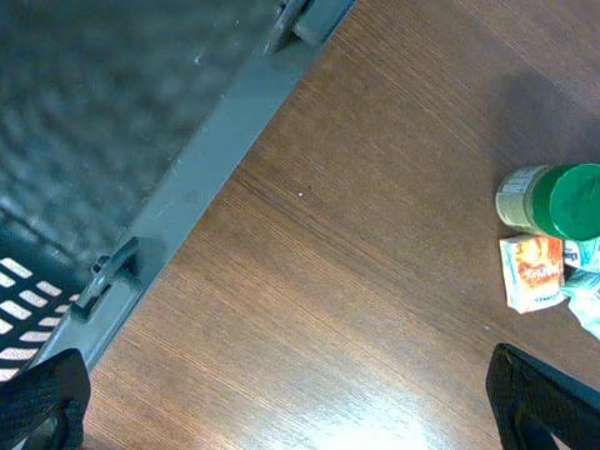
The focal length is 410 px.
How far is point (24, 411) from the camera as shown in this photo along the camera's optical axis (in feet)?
0.24

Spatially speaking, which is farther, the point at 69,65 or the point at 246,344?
the point at 246,344

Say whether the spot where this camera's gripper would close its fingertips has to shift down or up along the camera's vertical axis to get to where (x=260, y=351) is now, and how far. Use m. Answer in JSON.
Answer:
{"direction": "down", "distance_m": 0.098}

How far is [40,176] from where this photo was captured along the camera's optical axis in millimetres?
355

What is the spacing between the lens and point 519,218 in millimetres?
384

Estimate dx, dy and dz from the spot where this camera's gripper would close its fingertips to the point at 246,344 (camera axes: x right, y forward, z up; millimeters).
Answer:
(-52, 324, -90)

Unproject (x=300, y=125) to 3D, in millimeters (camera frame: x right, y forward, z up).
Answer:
(0, 401, 98)

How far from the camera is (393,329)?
0.43 meters

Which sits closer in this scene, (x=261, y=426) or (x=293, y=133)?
(x=293, y=133)

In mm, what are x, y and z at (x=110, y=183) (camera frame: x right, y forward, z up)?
(-171, 361, 38)

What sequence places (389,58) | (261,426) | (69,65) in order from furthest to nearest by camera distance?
(261,426)
(389,58)
(69,65)

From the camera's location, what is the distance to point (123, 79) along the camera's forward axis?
35.3 cm

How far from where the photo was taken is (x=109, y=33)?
0.35 m

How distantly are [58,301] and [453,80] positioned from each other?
420 mm

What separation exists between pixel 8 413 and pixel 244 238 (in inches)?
13.39

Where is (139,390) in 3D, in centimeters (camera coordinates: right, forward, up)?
(-16.6, 41.4, -17.1)

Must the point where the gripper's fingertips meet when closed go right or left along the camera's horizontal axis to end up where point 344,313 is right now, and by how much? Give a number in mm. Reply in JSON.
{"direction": "right", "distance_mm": 49}

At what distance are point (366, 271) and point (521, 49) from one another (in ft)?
0.90

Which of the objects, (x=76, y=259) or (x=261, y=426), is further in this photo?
(x=261, y=426)

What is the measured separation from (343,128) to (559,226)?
210 mm

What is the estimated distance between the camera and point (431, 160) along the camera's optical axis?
0.41 m

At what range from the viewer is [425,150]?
414 mm

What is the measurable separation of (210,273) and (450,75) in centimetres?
31.2

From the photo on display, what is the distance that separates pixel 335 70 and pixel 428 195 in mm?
156

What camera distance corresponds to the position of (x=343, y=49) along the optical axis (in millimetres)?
397

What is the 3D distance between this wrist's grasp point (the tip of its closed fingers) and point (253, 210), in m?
0.32

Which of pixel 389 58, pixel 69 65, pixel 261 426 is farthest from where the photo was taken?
pixel 261 426
